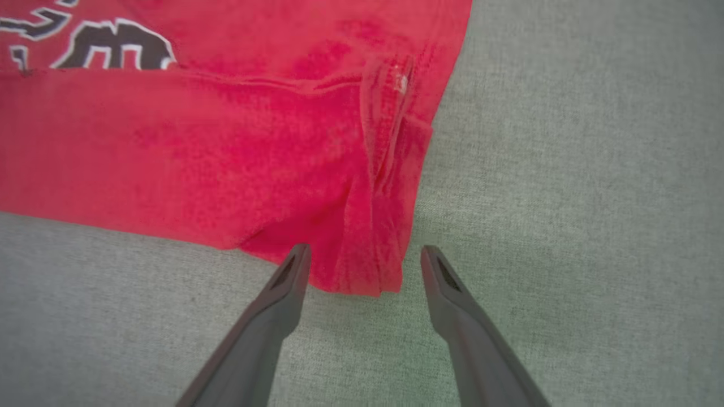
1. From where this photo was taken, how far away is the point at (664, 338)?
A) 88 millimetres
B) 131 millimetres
B)
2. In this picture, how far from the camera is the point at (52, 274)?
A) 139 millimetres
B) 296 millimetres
A)
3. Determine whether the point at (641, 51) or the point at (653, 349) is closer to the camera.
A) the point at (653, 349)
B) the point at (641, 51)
A)
